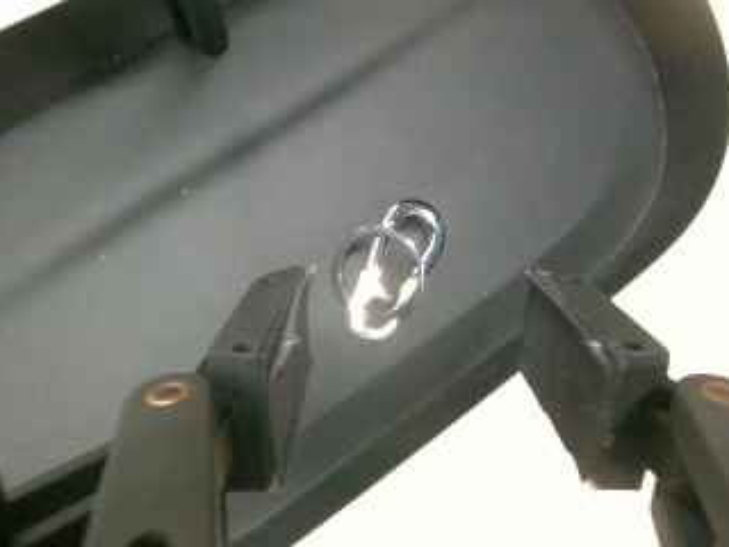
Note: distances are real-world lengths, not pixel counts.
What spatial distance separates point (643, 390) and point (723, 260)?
151 mm

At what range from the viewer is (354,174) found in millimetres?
168

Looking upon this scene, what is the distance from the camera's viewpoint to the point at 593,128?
18.3 cm

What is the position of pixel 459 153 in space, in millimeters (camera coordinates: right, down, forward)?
(33, -42, 174)

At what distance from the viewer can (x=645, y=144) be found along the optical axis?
186 millimetres

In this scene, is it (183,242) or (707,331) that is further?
(707,331)

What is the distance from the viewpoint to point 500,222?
0.172 metres

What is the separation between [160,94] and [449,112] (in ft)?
0.322

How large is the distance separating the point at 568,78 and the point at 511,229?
0.065 m

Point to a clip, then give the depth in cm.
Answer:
(388, 265), 16.4 cm

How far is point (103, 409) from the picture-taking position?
14.8cm

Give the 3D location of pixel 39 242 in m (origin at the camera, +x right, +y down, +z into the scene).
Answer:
(-0.099, -0.009, 0.151)

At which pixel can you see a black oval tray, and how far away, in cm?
[92, 229], 15.4 cm

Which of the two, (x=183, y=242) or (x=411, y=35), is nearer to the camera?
(x=183, y=242)

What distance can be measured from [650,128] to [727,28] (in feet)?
0.209

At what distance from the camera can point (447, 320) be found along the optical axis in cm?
16.5

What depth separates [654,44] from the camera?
0.620 feet

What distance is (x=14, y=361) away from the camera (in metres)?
0.146

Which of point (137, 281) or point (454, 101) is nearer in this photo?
point (137, 281)
